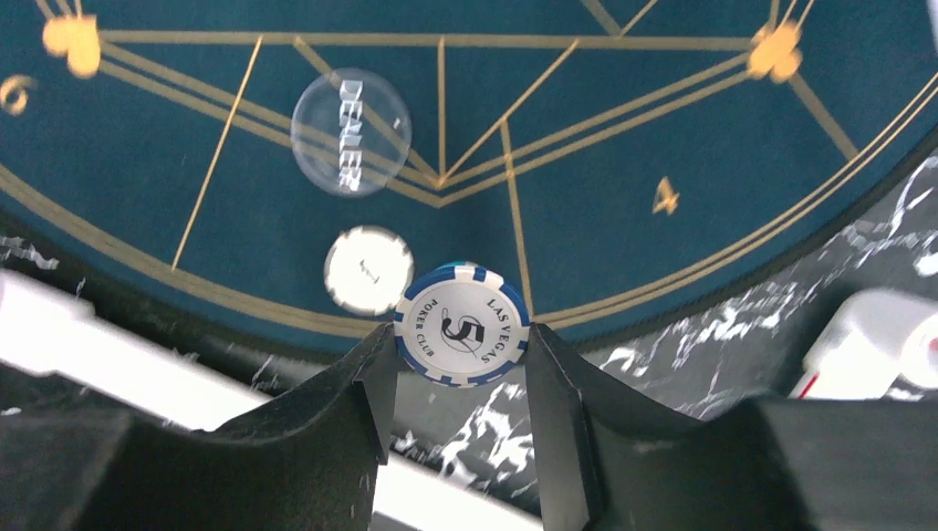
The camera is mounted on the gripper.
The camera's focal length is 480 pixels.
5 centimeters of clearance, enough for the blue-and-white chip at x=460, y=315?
yes
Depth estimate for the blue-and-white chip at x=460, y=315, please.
approx. 13.8 centimeters
